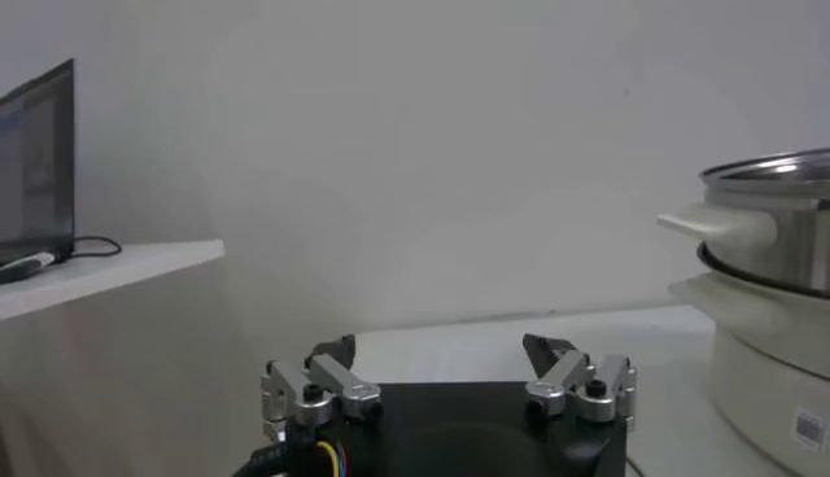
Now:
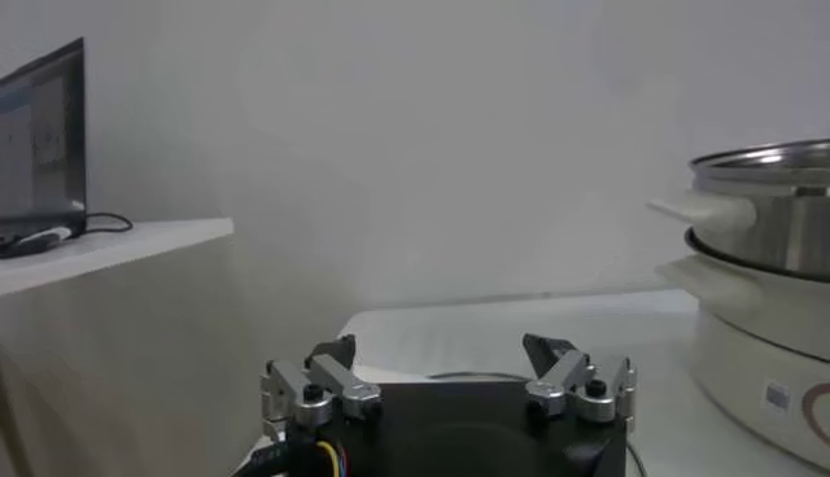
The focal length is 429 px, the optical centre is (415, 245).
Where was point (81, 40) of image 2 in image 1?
[71, 62]
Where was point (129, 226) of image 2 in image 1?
[117, 249]
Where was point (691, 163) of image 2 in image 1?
[702, 175]
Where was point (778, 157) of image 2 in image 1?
[793, 167]
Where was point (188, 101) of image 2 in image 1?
[182, 121]
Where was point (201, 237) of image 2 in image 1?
[191, 261]
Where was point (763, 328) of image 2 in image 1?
[789, 353]
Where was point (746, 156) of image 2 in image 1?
[759, 166]
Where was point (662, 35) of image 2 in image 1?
[662, 45]
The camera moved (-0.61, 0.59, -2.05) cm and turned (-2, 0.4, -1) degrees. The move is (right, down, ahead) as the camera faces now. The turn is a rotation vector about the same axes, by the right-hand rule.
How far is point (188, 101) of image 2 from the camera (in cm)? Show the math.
In image 1: (182, 121)
Lens distortion: small
Corrected for the turn = (182, 121) rotated by (2, -0.4, 1) degrees = (178, 100)
Disparity in x = 178 - 188 = -10 px
Pixels from centre = 178 - 415 = -237 px
Depth = (focal length * move right - pixels from centre * move ahead) / disparity = (429 * (-0.61) - (-237) * (-2.05)) / (-10) = (-261.69 - 485.85) / (-10) = -747.54 / (-10) = 74.8 cm
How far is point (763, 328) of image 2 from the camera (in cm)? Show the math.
In image 1: (789, 353)
Lens distortion: small
Corrected for the turn = (789, 353) rotated by (2, -0.4, 1) degrees = (779, 343)
Disparity in x = 779 - 763 = 16 px
Pixels from centre = 779 - 415 = 364 px
Depth = (focal length * move right - pixels from centre * move ahead) / disparity = (429 * (-0.61) - 364 * (-2.05)) / 16 = (-261.69 - (-746.2)) / 16 = 484.51 / 16 = 30.3 cm
